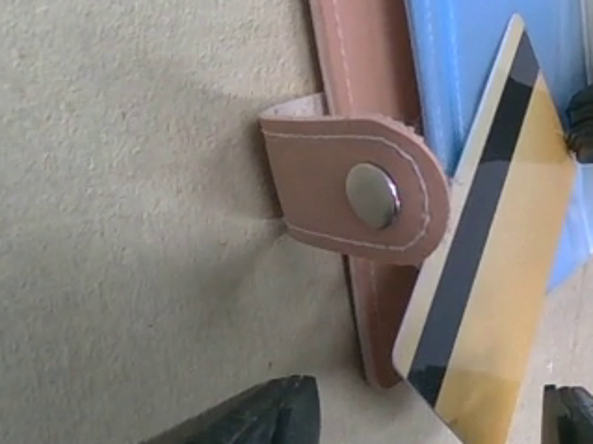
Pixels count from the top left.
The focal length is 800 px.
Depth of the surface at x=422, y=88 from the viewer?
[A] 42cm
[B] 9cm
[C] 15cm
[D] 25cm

C

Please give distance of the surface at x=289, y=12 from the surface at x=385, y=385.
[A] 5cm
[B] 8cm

B

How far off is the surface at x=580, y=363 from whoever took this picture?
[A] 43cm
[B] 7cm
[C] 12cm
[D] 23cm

D

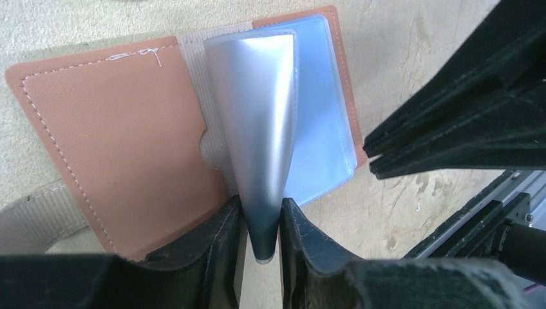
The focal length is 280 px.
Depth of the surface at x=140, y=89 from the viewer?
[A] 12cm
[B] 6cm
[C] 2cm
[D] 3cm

A

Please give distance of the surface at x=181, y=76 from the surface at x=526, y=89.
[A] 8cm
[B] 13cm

B

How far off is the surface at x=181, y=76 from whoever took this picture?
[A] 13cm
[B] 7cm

A

